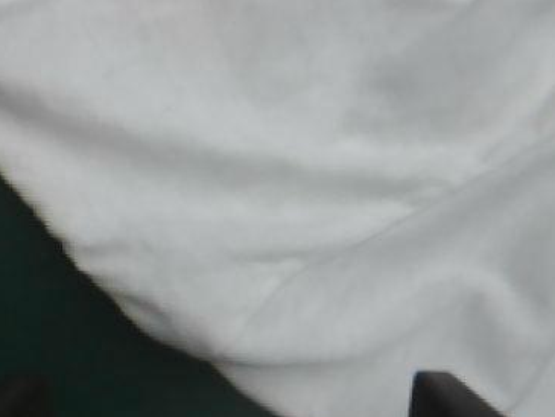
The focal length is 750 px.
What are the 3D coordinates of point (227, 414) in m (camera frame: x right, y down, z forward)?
(-0.013, 0.055, 0.198)

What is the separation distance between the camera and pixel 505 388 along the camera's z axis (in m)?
0.221

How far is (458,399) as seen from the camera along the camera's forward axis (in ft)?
0.348

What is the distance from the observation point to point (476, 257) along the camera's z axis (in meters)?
0.219

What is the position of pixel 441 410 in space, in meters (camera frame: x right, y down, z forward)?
(0.022, 0.028, 0.104)

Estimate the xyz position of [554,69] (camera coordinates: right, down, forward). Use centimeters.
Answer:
(8.0, -4.0, 22.6)

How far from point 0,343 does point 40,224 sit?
3.1cm

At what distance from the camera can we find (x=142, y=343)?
192 mm

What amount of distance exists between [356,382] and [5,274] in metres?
0.097

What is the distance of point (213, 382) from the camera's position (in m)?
0.198

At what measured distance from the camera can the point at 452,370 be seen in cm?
21.6

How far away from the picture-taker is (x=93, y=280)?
179mm

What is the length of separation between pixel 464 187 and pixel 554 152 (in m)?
0.031

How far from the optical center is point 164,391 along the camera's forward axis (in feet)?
0.634

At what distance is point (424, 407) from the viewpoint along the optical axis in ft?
0.362

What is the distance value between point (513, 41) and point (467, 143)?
32 millimetres
